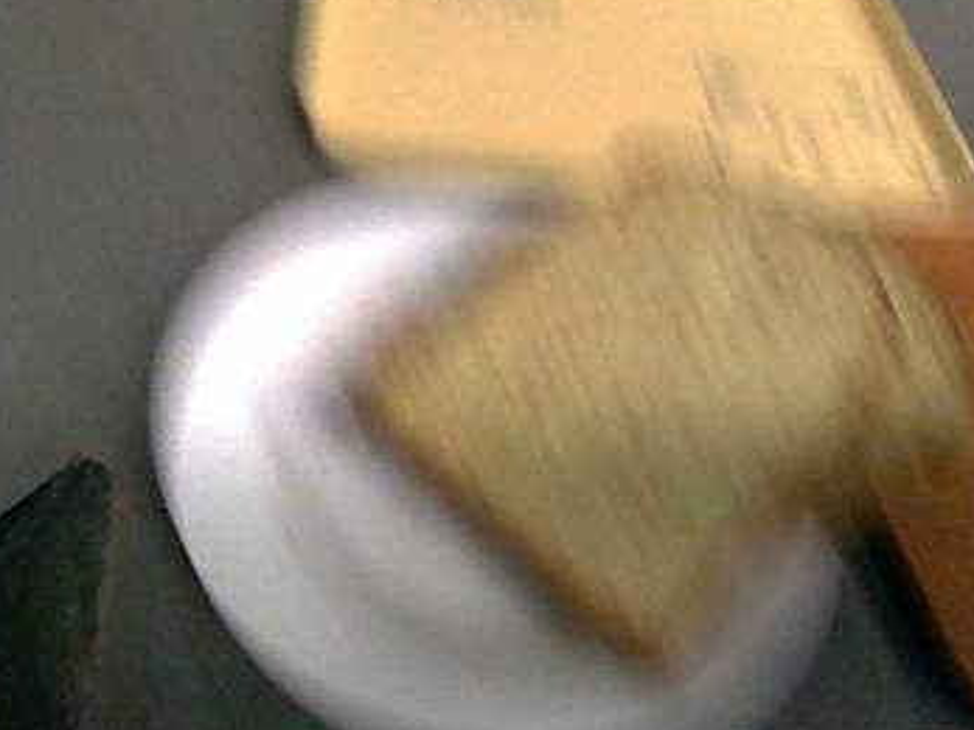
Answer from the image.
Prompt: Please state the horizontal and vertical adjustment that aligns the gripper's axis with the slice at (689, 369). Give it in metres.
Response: Shift 0.057 metres to the right and 0.117 metres down.

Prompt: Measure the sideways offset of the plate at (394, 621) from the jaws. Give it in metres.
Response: My estimate is 0.027 metres to the left.

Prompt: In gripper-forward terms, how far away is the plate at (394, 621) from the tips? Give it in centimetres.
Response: 14.5 centimetres forward.

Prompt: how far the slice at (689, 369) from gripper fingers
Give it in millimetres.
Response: 227 millimetres, roughly.

